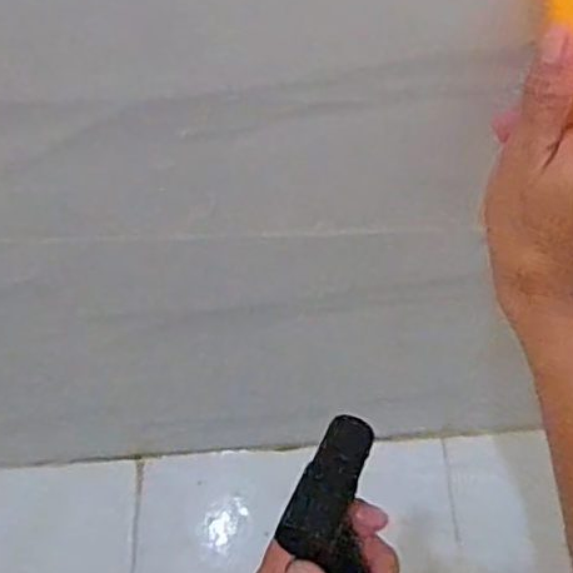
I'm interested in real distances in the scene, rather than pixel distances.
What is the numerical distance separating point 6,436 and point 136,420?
116mm

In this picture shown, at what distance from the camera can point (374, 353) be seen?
28.90 inches

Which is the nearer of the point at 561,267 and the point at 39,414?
the point at 561,267

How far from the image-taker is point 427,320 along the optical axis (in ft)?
2.38

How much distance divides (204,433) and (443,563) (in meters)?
0.26

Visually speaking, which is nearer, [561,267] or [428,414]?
[561,267]

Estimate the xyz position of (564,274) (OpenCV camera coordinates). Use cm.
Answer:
(11.7, -0.5, 30.9)

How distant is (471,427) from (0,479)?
444mm

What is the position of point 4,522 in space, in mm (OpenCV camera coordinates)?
(-254, 216, 743)

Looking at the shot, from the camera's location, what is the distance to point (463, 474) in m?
0.73

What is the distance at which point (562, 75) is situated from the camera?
283mm

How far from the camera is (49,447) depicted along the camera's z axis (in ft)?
2.47

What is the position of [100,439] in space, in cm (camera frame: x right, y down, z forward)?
(-17.2, 14.5, 75.6)

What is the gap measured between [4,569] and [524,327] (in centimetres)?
59.6

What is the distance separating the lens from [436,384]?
737 millimetres

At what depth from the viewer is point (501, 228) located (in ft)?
1.03

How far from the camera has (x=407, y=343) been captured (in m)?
0.73

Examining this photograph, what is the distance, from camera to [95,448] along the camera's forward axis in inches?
29.81

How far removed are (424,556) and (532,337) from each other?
0.46 m

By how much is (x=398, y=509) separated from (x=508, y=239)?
486 millimetres
